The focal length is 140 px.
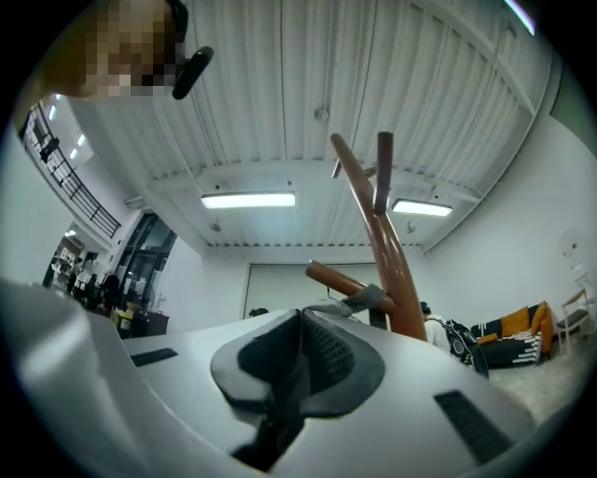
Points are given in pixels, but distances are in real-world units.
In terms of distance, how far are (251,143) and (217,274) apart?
335.7 centimetres

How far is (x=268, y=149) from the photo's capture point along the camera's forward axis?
171.8cm

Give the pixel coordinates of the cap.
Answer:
(362, 300)

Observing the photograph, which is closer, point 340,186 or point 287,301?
point 340,186

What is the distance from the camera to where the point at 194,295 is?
3.199 meters

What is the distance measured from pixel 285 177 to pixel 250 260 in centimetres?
252.0

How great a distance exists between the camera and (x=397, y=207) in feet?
6.244

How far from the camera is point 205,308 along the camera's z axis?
305.8cm

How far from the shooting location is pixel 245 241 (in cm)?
365.0

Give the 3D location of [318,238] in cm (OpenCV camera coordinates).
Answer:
(46.9, -1.8, 351.2)

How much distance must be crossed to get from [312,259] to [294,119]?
10.071 feet

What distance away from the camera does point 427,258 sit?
3662 millimetres

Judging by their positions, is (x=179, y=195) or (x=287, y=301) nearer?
(x=179, y=195)

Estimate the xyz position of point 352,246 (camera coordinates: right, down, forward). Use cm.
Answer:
(148.1, 19.1, 387.0)

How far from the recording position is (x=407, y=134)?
142.4 cm

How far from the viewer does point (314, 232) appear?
3.319 m

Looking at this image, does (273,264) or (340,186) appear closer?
(340,186)

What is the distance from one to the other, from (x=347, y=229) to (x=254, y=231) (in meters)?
2.189

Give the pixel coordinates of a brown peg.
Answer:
(331, 276)
